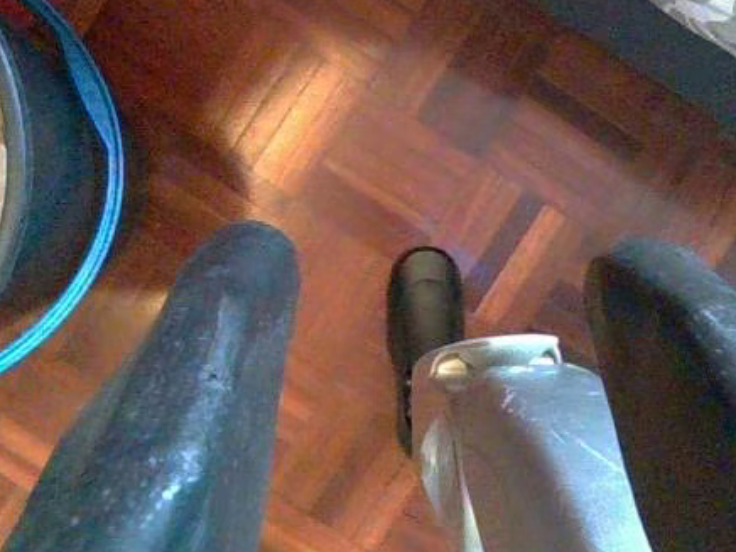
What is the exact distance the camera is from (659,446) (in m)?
0.081

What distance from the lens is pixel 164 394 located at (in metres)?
0.062

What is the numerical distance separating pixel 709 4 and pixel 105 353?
0.585 meters

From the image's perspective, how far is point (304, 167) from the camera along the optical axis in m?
0.641

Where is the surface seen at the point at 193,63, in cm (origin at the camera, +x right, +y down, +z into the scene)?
(-16.4, -19.9, 63.6)

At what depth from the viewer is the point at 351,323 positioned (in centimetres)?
65.9

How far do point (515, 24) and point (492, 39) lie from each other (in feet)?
0.085

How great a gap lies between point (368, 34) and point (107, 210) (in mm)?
307

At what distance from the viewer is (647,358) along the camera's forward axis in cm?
8.2

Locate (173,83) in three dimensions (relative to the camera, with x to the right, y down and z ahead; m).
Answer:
(-0.184, -0.181, 0.642)

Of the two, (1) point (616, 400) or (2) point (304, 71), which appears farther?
(2) point (304, 71)

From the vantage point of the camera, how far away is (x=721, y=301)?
0.242 ft

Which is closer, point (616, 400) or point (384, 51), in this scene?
point (616, 400)

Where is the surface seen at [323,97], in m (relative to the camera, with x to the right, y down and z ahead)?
(-0.042, -0.167, 0.635)

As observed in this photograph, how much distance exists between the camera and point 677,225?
638mm

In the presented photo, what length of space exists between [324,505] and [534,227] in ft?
1.105

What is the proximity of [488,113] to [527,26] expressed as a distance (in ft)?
0.290

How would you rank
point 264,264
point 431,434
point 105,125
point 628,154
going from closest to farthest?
point 264,264 < point 431,434 < point 105,125 < point 628,154

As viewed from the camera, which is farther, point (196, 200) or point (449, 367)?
point (196, 200)

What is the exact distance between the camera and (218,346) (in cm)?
6.7

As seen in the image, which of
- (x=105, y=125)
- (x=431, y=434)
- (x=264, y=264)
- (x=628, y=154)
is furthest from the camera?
(x=628, y=154)

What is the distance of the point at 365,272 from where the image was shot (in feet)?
2.145

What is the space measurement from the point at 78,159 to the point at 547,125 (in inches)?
16.10
